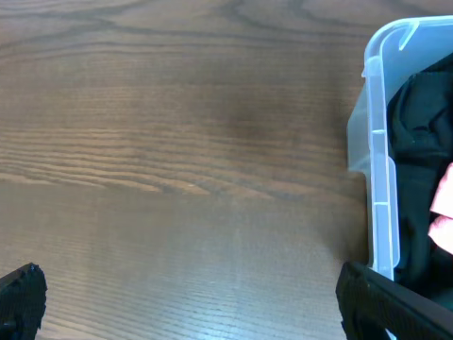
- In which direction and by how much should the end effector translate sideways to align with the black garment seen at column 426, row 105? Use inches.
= right: 7.9
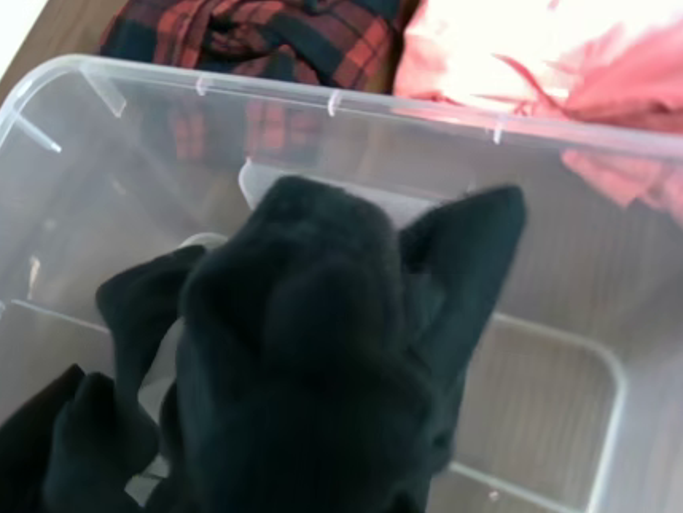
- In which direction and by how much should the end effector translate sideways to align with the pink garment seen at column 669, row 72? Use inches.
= right: 6.8
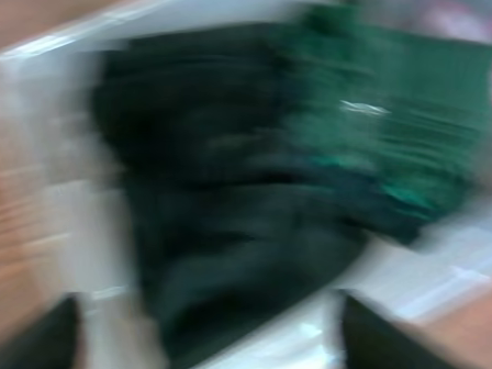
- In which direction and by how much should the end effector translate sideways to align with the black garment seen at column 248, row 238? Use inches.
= right: 1.5
